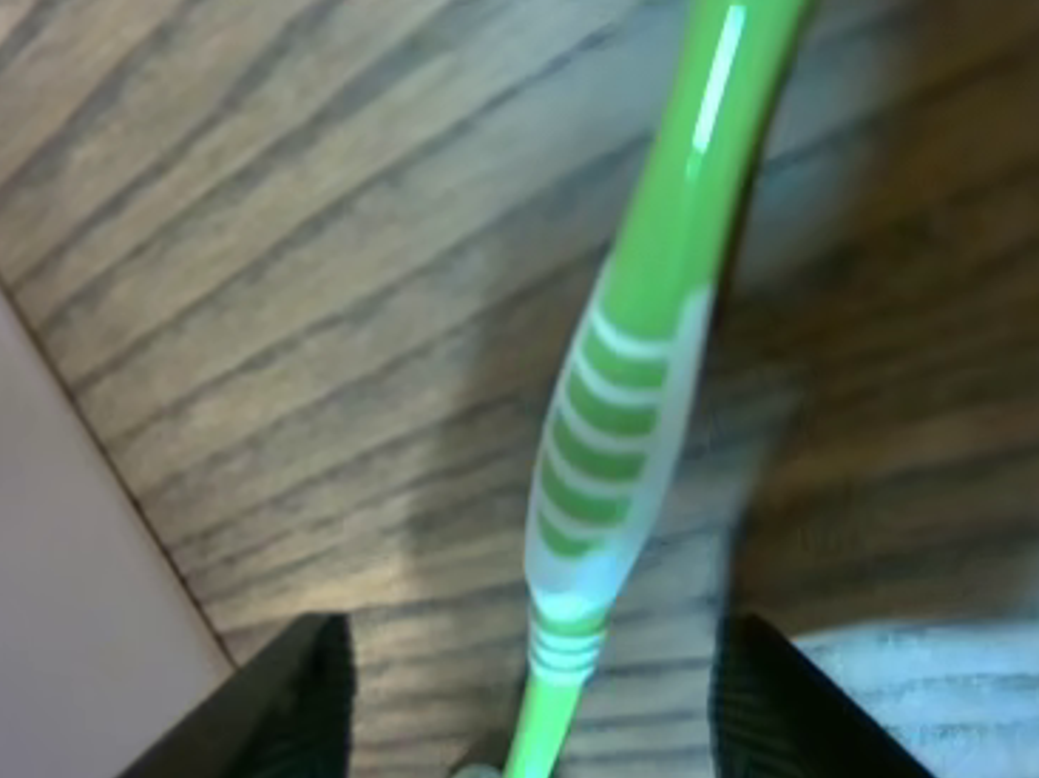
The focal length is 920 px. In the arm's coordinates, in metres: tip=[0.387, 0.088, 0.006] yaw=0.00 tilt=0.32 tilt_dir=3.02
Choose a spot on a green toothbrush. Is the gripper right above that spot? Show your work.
Green toothbrush: at (617, 421)
Going straight down, the gripper lands at: (536, 623)
Error right in the picture: about 0.008 m
Error up in the picture: about 0.028 m
Picture right, in the arm's axes = (cos(yaw), sin(yaw)) = (cos(0.00), sin(0.00)) = (1.000, 0.000)
Picture up, in the arm's axes = (-sin(yaw), cos(yaw)) = (0.000, 1.000)
Move = error right * picture right + error up * picture up = 0.008 * (1.000, 0.000) + 0.028 * (0.000, 1.000) = (0.008, 0.028) m
Target = tip + move = (0.387, 0.088) + (0.008, 0.028) = (0.395, 0.116) m
Length of the move = sqrt(0.008^2 + 0.028^2) = 0.029 m
Lined up (within 0.02 m)? 0.029 >= 0.02, so no
